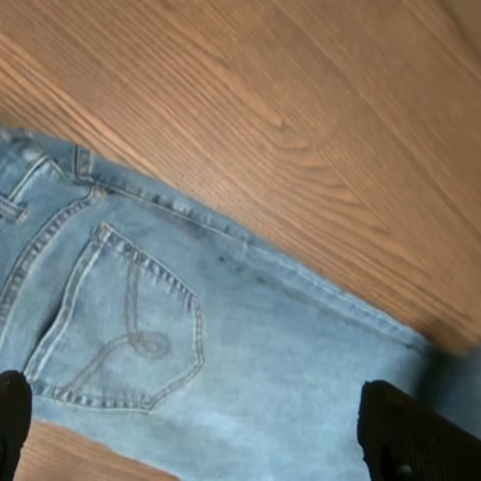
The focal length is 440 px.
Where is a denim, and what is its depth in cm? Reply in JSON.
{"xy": [72, 278], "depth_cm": 33.5}
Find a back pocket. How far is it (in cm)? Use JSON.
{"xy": [118, 354], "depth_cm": 35.9}
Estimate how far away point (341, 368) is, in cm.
47.9
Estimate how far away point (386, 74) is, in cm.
47.9
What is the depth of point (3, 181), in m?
0.29
